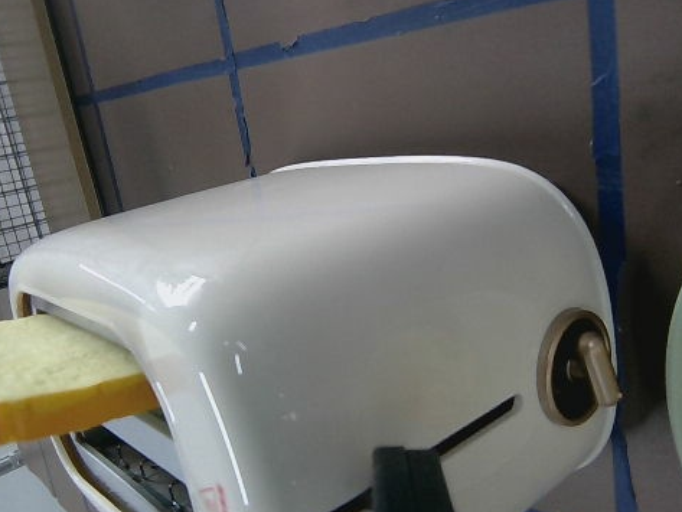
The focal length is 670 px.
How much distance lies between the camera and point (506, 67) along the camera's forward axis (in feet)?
0.855

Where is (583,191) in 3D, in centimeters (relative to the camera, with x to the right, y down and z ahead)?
(9.2, -2.5, 25.0)

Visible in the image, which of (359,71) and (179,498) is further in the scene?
(359,71)

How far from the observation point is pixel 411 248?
0.202 m

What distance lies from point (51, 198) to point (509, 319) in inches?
25.33

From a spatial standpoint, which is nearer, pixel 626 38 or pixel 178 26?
pixel 626 38

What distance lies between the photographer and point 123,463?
28.6 cm

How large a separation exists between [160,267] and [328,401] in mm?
65

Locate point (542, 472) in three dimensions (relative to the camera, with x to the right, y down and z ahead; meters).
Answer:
(0.067, 0.072, 0.222)

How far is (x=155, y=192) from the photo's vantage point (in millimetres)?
558

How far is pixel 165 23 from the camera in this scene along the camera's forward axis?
462 mm

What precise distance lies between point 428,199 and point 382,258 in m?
0.040

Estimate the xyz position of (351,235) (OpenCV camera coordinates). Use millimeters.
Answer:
(3, -6, 201)

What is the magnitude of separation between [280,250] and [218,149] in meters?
0.282

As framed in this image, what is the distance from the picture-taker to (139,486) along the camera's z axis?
0.269m

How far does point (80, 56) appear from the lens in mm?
596

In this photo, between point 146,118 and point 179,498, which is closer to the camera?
point 179,498

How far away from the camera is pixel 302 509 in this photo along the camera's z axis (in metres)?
0.165

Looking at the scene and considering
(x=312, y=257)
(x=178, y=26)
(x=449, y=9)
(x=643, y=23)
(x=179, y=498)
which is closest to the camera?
(x=312, y=257)

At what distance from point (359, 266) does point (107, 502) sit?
174 millimetres

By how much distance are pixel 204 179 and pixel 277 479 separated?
1.148 ft

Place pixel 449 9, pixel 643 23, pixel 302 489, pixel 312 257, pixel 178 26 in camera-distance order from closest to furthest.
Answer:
pixel 302 489 → pixel 312 257 → pixel 643 23 → pixel 449 9 → pixel 178 26

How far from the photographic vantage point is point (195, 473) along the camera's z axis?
18.3cm
